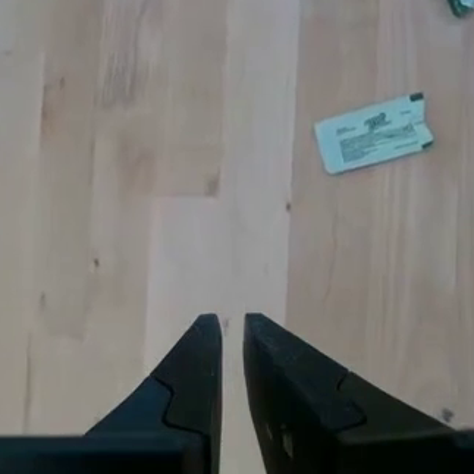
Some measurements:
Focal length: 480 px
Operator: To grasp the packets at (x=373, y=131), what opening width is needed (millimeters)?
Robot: The packets at (x=373, y=131) has a width of 35mm.
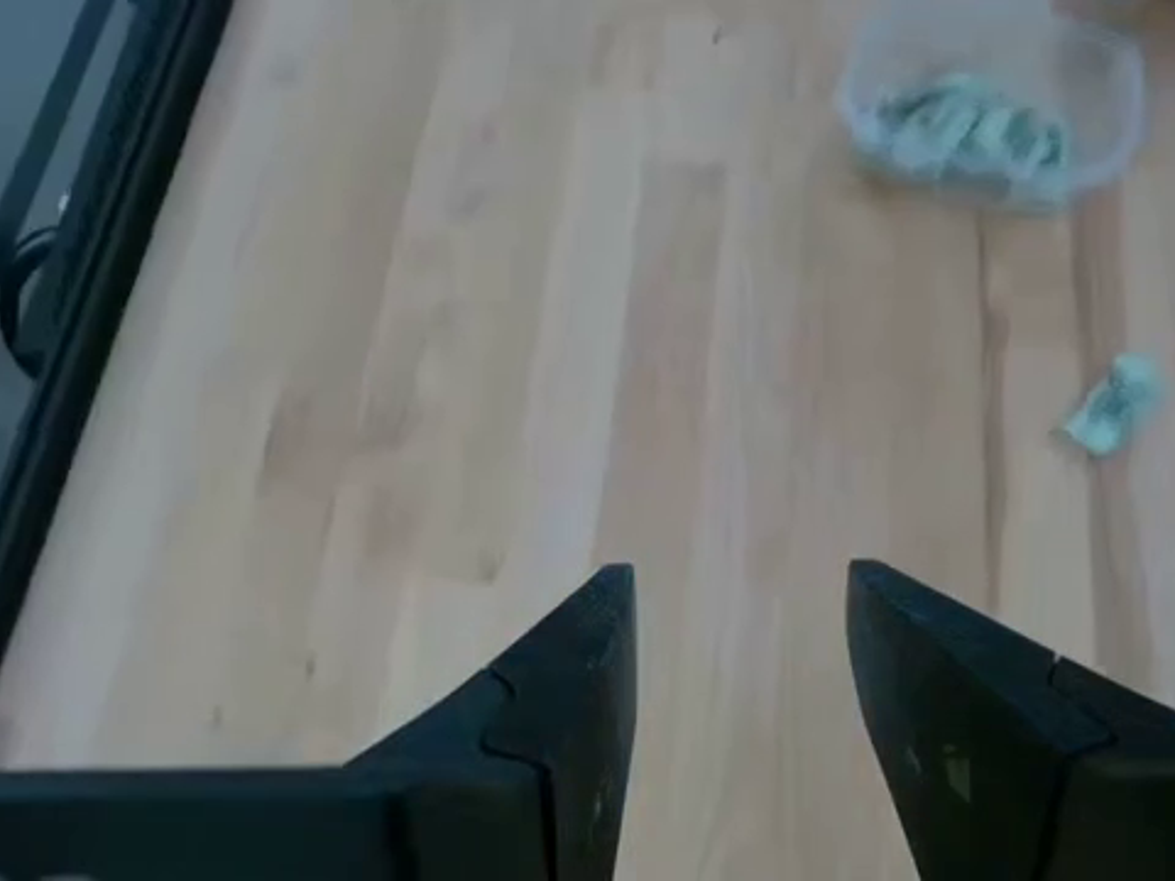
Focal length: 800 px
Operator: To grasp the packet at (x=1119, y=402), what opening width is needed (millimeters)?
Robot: The packet at (x=1119, y=402) has a width of 27mm.
